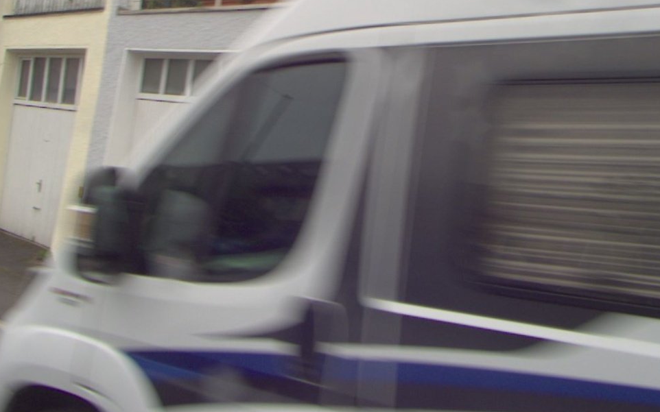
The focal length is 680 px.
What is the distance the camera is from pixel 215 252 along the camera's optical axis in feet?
7.39

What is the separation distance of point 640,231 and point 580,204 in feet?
0.50

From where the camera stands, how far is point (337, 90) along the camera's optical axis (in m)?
2.06

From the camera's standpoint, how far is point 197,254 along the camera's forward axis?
2.20 meters

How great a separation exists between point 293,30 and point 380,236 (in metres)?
0.73

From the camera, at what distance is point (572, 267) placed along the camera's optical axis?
5.32ft

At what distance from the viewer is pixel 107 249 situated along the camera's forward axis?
87.7 inches

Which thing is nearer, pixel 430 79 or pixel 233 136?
pixel 430 79

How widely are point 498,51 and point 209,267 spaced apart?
1114 millimetres

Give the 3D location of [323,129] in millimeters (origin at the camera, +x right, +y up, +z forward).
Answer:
(-29, 326, 2999)

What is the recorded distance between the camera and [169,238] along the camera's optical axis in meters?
2.32

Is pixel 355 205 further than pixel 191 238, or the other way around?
pixel 191 238

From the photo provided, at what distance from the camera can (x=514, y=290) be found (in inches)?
66.8

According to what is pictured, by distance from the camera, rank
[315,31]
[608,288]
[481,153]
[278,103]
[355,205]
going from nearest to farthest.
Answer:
[608,288]
[481,153]
[355,205]
[315,31]
[278,103]

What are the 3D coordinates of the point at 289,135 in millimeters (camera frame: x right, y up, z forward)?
(-174, 285, 2846)

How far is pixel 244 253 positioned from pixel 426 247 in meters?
0.72

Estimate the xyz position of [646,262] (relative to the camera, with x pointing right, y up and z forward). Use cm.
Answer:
(74, -13, 160)

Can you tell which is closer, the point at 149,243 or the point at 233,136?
the point at 233,136

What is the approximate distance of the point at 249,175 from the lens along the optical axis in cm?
290

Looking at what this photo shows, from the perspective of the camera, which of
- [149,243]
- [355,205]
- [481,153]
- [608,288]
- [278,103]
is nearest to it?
[608,288]

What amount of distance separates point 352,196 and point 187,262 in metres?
0.73

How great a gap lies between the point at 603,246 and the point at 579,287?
11 centimetres

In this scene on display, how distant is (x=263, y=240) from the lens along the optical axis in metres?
2.08
